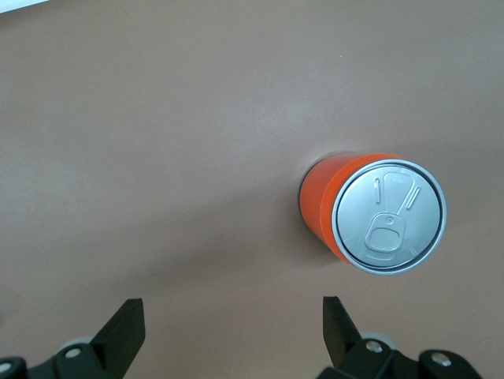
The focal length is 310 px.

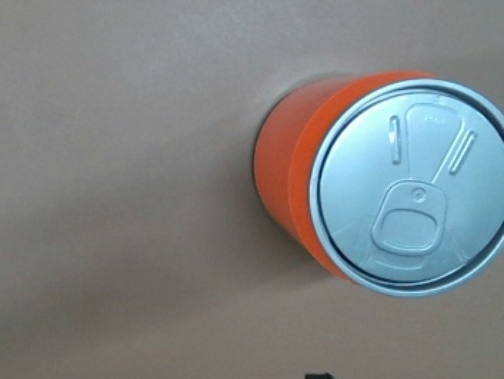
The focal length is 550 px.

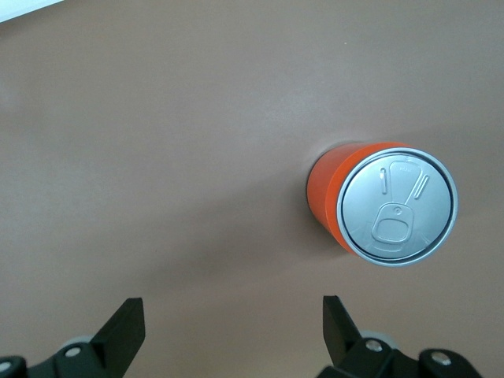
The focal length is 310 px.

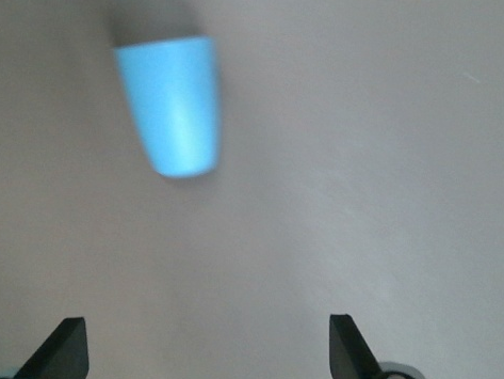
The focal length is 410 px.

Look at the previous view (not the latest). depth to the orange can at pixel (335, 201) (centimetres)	42.6
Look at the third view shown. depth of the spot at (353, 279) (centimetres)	64.0
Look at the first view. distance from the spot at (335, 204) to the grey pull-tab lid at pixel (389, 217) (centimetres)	7.7
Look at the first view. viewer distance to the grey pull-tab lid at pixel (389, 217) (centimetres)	42.7
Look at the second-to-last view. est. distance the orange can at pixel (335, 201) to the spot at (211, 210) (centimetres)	28.5
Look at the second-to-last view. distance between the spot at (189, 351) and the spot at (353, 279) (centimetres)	39.2
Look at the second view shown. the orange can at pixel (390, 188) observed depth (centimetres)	43.1
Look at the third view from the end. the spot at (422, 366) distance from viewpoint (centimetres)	68.6
